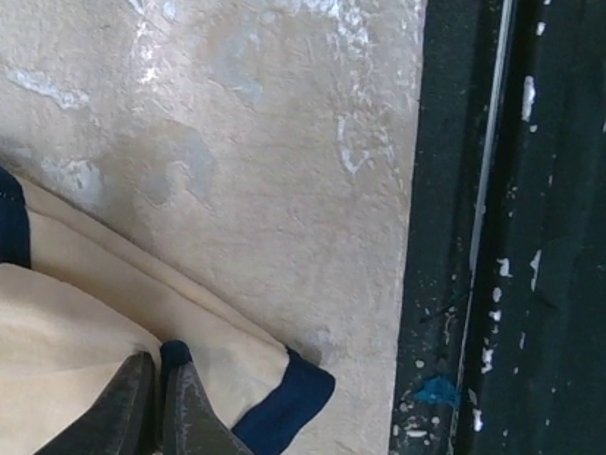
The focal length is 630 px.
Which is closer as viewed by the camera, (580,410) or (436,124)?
(436,124)

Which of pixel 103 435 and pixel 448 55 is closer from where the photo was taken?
pixel 103 435

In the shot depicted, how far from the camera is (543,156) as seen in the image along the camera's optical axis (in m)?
0.169

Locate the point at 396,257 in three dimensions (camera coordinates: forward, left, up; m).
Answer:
(0.177, -0.024, -0.008)

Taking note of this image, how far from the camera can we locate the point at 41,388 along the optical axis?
0.539ft

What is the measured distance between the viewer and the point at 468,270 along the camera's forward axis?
179 mm

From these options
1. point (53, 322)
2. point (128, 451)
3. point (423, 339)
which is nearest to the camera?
point (128, 451)

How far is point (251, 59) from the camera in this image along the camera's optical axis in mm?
158

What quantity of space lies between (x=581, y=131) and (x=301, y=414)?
0.333ft

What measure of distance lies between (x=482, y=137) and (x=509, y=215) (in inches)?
0.84

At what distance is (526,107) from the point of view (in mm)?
166

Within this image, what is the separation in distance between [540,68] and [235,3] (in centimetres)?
7.4

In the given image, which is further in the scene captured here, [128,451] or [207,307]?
[207,307]

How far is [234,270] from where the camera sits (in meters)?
0.172

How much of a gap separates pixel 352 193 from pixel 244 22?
5.1 cm

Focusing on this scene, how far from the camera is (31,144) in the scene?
0.156 m

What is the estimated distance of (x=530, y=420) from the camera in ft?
0.625

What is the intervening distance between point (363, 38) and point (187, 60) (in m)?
0.043

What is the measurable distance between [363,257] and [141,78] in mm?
75

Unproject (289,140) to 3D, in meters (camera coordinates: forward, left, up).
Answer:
(0.164, 0.004, 0.022)

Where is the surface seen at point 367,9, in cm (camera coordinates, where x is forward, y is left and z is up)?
(15.8, -1.4, 5.2)

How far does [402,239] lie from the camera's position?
6.91 inches

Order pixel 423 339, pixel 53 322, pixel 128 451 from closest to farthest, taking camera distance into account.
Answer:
1. pixel 128 451
2. pixel 53 322
3. pixel 423 339
